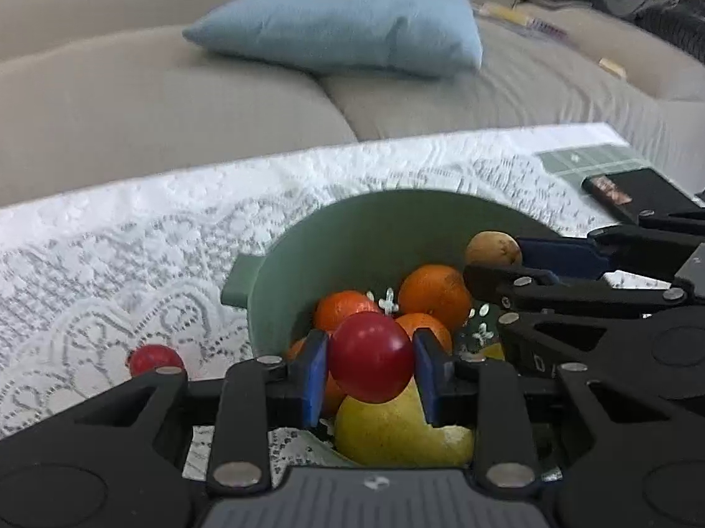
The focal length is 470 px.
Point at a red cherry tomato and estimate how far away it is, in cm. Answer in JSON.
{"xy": [371, 354], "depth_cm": 13.6}
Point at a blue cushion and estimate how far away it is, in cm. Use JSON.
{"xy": [329, 20], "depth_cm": 62.7}
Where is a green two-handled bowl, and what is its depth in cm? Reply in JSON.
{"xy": [364, 242], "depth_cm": 29.5}
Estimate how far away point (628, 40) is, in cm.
100.9
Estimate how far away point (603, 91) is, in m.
0.800
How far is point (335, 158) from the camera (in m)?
0.485
